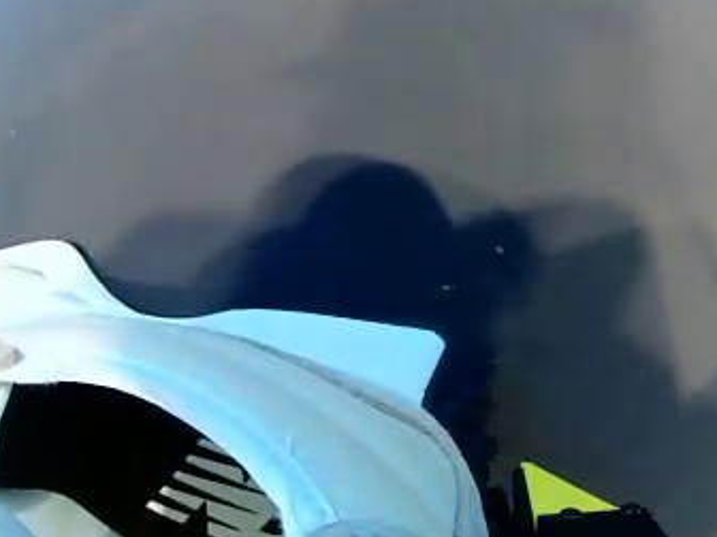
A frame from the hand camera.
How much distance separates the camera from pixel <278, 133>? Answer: Around 6.2 inches.
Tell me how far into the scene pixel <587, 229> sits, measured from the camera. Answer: It's 5.7 inches away.
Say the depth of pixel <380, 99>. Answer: Roughly 6.1 inches.
